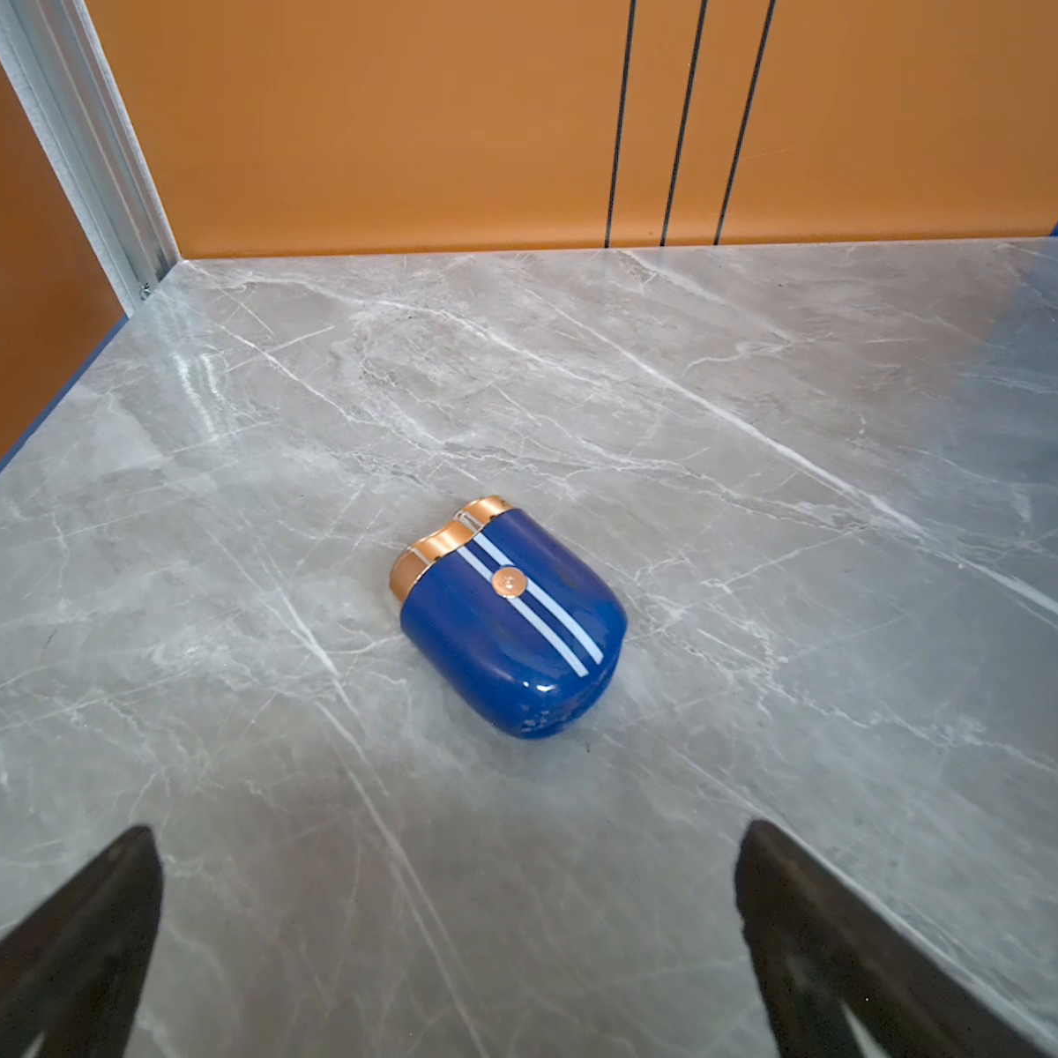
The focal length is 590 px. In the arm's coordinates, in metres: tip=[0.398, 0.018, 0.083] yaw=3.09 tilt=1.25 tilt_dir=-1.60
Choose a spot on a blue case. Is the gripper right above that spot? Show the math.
Blue case: pixel (514, 619)
Where the gripper would land: (469, 952)
Gap right in the picture ~ 0.016 m
Gap up in the picture ~ 0.068 m
Picture right, in the arm's axes = (cos(yaw), sin(yaw)) = (cos(3.09), sin(3.09)) = (-0.999, 0.052)
Picture up, in the arm's axes = (-sin(yaw), cos(yaw)) = (-0.052, -0.999)
Move = gap right * picture right + gap up * picture up = 0.016 * (-0.999, 0.052) + 0.068 * (-0.052, -0.999) = (-0.020, -0.067) m
Goal = tip + move = (0.398, 0.018) + (-0.020, -0.067) = (0.378, -0.049) m
Distance to move = sqrt((-0.020)**2 + (-0.067)**2) = 0.070 m
Lined up (within 0.02 m)? 0.070 >= 0.02, so no
